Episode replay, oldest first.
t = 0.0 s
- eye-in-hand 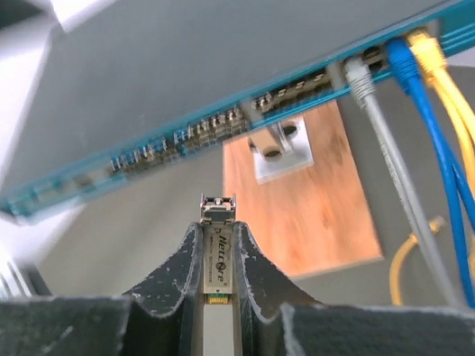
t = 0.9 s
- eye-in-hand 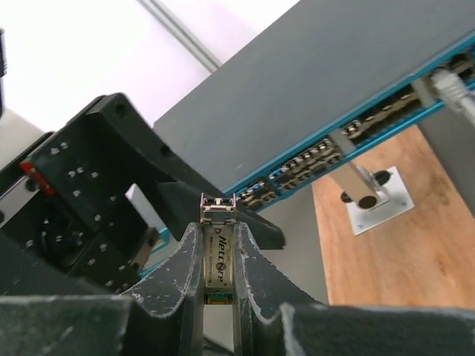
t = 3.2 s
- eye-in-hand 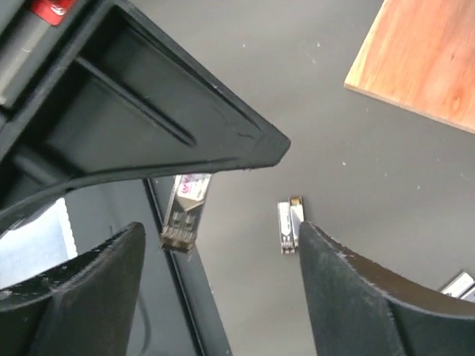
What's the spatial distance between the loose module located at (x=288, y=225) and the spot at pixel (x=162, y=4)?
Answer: ~13.8 in
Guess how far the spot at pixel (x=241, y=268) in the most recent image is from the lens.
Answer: The camera is 15.9 in from the spot at pixel (x=241, y=268) in the most recent image.
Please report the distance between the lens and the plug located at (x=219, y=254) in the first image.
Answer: 4.1 in from the camera.
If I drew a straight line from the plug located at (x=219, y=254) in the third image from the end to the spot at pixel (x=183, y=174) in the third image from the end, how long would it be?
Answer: Estimated: 24.6 in.
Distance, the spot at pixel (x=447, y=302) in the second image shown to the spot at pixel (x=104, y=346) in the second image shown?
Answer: About 18.7 in.
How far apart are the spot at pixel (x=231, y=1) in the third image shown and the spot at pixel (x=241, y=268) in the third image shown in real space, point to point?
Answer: Roughly 13.4 in in a straight line.
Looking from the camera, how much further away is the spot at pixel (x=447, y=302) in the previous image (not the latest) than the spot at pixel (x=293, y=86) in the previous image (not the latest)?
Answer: About 2.5 in.
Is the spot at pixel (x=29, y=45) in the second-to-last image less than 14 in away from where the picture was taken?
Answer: nope
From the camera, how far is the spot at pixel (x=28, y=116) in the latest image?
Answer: Close to 4.2 in.
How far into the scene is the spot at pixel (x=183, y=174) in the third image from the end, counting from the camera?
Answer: About 28.3 in from the camera.
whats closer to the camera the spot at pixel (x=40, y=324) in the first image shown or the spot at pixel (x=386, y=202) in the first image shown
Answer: The spot at pixel (x=40, y=324) in the first image shown is closer.
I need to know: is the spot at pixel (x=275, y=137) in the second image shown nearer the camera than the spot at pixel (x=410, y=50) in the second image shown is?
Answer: nope
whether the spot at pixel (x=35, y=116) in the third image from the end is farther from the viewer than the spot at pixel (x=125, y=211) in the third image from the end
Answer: nope
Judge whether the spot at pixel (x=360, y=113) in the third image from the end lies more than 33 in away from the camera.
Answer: nope
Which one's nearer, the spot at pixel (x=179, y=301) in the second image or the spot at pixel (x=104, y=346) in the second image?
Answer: The spot at pixel (x=104, y=346) in the second image, I think.
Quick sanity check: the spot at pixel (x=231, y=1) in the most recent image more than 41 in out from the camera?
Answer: nope
